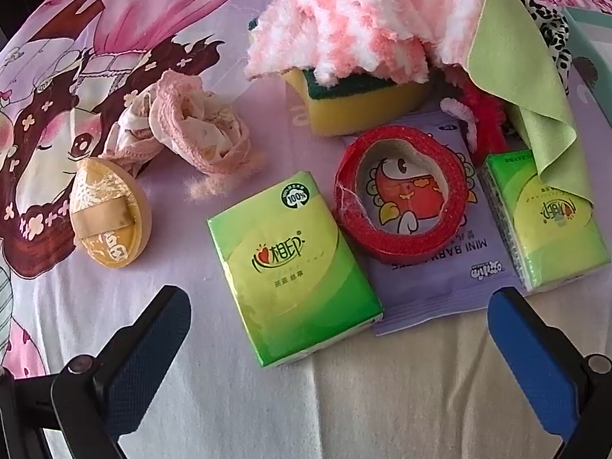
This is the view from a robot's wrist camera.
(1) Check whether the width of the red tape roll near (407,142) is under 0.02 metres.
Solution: no
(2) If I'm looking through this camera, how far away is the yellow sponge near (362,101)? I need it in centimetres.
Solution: It's about 15.3 centimetres away.
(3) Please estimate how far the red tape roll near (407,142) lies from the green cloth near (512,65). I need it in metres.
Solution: About 0.055 metres.
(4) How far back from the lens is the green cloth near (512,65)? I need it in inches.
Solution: It's about 4.9 inches away.
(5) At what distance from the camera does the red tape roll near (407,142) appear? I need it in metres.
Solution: About 0.143 metres.
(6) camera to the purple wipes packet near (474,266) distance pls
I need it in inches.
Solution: Estimated at 5.1 inches.
